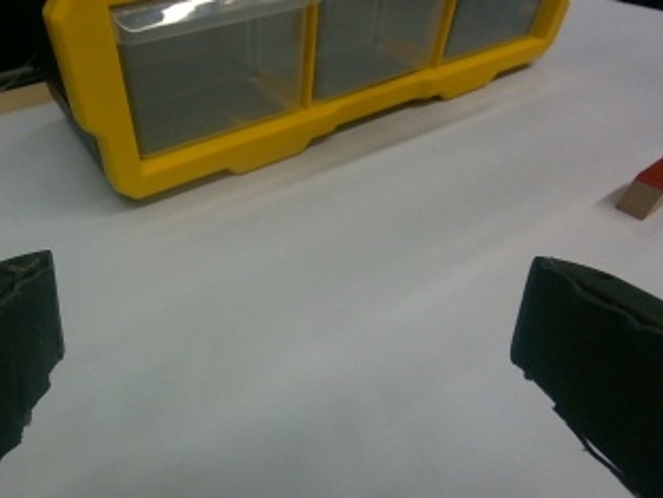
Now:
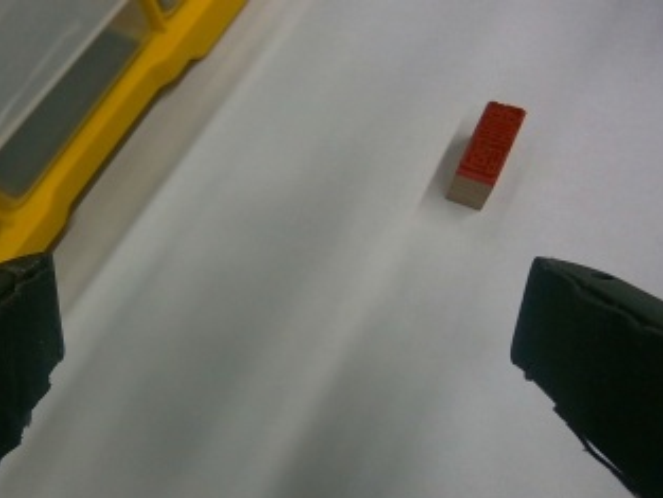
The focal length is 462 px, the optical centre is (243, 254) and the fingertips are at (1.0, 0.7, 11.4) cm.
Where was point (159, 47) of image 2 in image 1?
[429, 73]
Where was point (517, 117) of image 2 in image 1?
out of view
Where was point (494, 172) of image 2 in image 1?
out of view
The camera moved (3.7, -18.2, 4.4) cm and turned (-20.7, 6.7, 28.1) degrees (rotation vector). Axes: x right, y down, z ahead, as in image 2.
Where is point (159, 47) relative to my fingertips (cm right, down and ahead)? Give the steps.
In image 1: (429, 73)
Lens distortion: small
Without the rotation = (429, 73) rotated by (20.7, -6.7, -28.1) degrees = (235, -225)
Shift in y = -225 - 47 = -272 px
Pixels from centre = -225 - 254 = -479 px
Depth = (focal length · move down - pixels from centre · move ahead) / shift = (462 · (-18.2) - (-479) · 4.4) / (-272) = (-8408.4 - (-2107.6)) / (-272) = -6300.8 / (-272) = 23.2 cm
Right of the camera = (x - centre x) · depth / focal length = (159 - 243) · 23.2 / 462 = -4.2 cm
Down from the camera = (y - centre y) · depth / focal length = (47 - 254) · 23.2 / 462 = -10.4 cm
From the fingertips = (right, down, depth) - fingertips = (-4.2, -10.4, 23.2) - (1.0, 0.7, 11.4) = (-5.2, -11.1, 11.8) cm
Between the fingers? no
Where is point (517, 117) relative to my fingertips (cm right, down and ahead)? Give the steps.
In image 1: out of view, so can't triangulate
Depth ≈ 17.8 cm
Right of the camera = (x - centre x) · depth / focal length = (517 - 243) · 17.8 / 462 = 10.6 cm
Down from the camera = (y - centre y) · depth / focal length = (117 - 254) · 17.8 / 462 = -5.3 cm
From the fingertips = (right, down, depth) - fingertips = (10.6, -5.3, 17.8) - (1.0, 0.7, 11.4) = (9.6, -6.0, 6.4) cm
Between the fingers? no
